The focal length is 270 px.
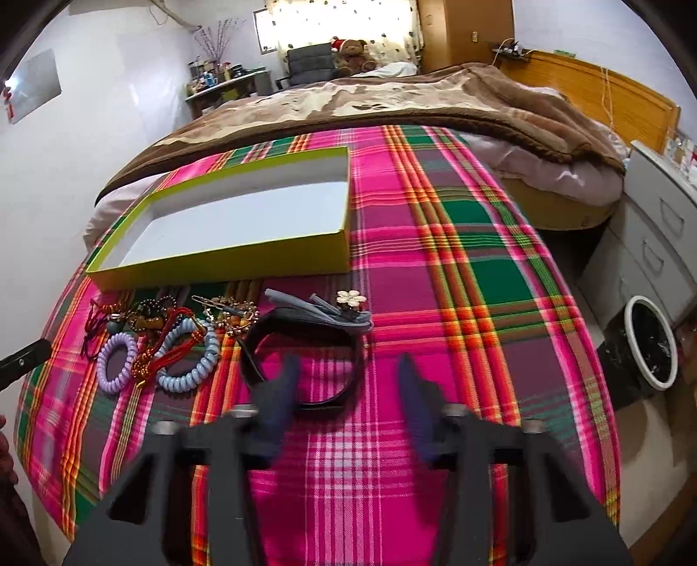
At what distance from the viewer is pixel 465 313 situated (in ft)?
0.47

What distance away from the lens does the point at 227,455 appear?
55 mm

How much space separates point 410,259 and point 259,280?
10.4 cm

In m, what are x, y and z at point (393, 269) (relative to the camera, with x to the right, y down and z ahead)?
(0.030, -0.015, 0.172)

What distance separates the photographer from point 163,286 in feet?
0.62

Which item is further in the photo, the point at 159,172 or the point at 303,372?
the point at 159,172

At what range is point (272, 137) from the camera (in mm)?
502

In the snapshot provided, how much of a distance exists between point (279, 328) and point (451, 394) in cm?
9.6

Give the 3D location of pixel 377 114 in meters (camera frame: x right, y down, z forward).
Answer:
(0.064, -0.378, 0.477)

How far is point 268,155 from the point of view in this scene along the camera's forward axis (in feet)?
1.16

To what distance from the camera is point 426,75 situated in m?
1.32

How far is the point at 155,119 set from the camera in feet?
4.39

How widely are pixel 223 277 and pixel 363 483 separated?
158mm

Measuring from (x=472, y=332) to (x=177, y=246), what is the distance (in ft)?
0.86

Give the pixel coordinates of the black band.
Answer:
(305, 353)

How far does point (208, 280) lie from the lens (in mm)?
181

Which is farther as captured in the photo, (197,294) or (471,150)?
(471,150)

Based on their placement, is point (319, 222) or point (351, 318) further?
point (319, 222)
